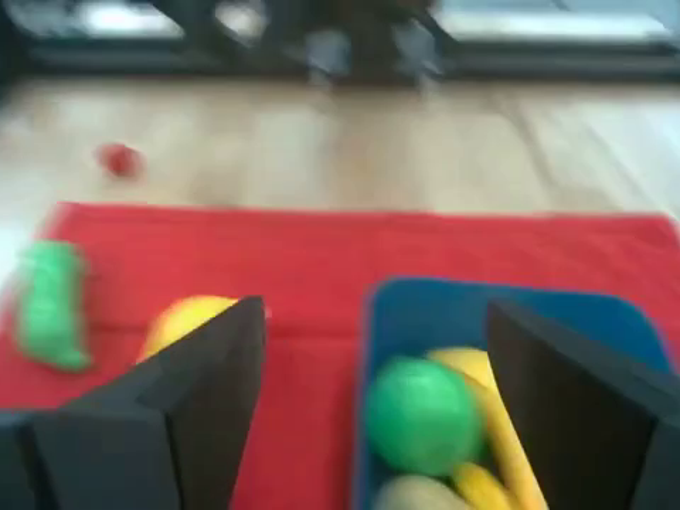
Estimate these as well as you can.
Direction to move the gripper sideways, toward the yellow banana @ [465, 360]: right.
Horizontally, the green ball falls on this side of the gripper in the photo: right
